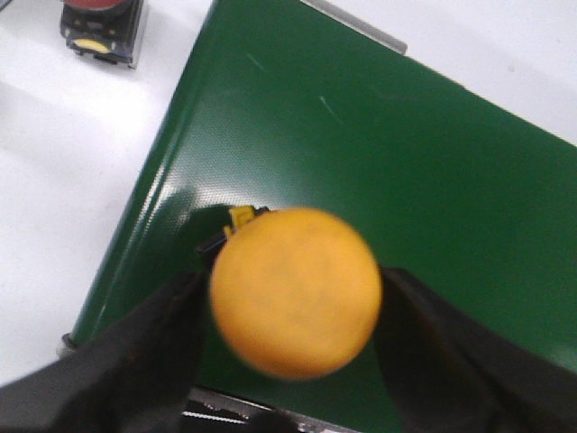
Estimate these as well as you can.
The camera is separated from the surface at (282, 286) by 10.0 centimetres.
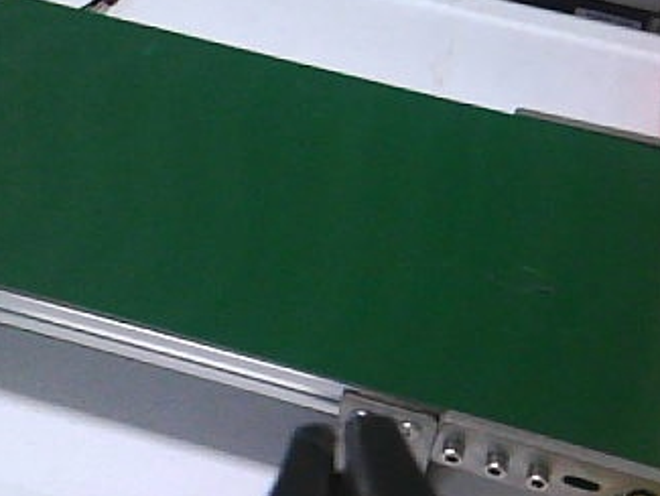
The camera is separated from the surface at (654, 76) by 54.8 centimetres.
